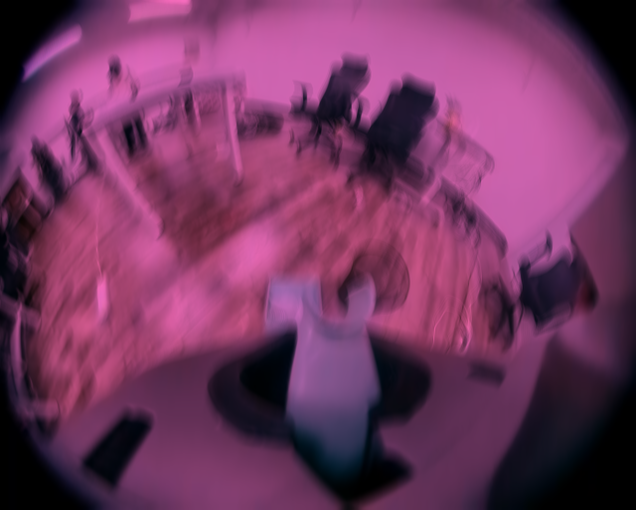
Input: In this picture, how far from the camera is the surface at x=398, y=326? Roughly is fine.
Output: 70 cm
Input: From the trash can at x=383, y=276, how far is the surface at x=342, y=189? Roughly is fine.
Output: 83 cm
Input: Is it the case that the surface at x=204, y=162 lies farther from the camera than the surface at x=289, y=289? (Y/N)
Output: Y
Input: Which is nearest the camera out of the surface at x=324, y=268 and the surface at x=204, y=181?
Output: The surface at x=324, y=268
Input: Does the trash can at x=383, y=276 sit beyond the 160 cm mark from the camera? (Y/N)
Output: N
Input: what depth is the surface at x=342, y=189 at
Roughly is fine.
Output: 120 cm
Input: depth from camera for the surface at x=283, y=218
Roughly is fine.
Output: 93 cm
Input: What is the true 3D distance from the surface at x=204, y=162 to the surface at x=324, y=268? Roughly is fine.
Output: 159 cm
